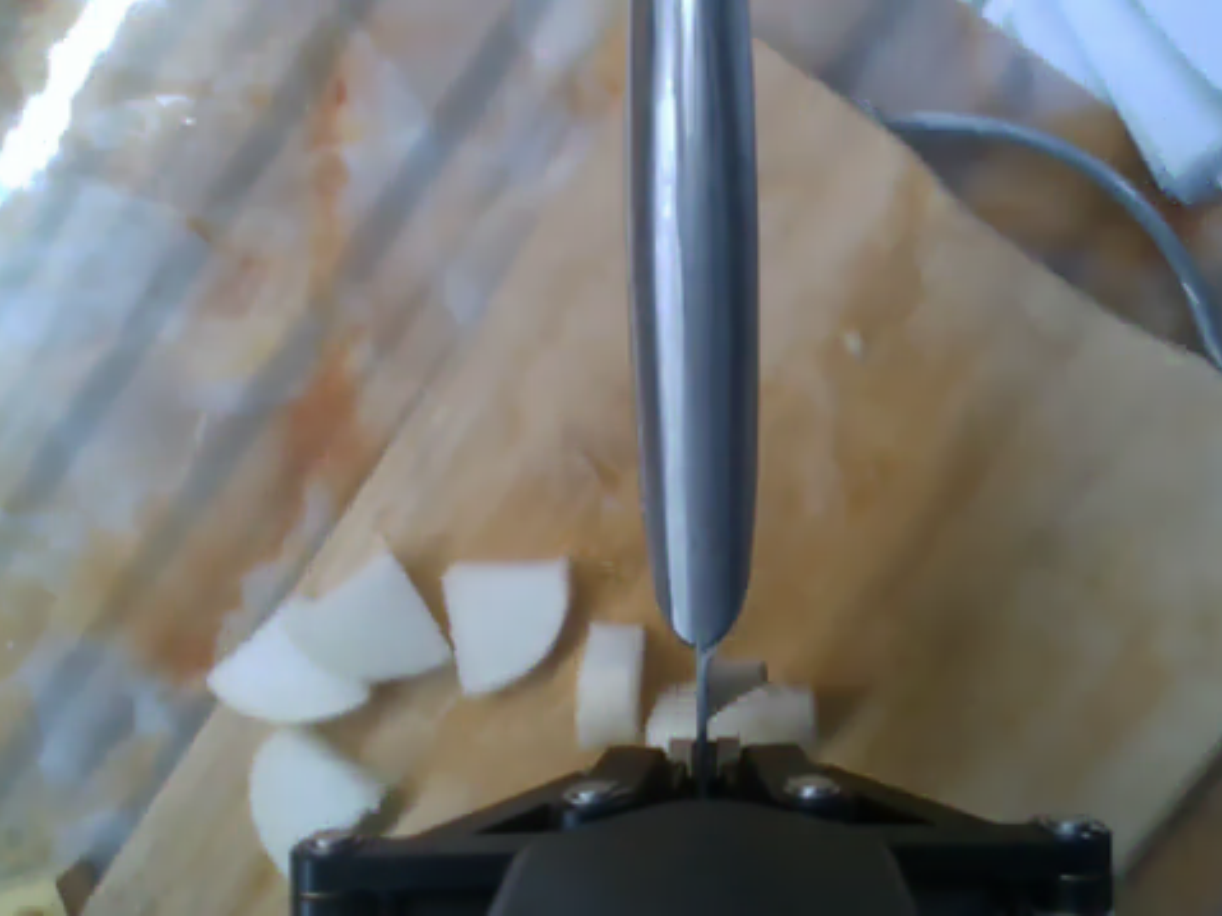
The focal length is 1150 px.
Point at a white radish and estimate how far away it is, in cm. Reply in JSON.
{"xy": [503, 595], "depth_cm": 32.0}
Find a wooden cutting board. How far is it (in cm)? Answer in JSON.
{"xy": [1065, 542], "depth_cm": 31.8}
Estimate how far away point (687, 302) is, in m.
0.144
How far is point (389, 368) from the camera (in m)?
0.336
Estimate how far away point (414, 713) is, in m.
0.333
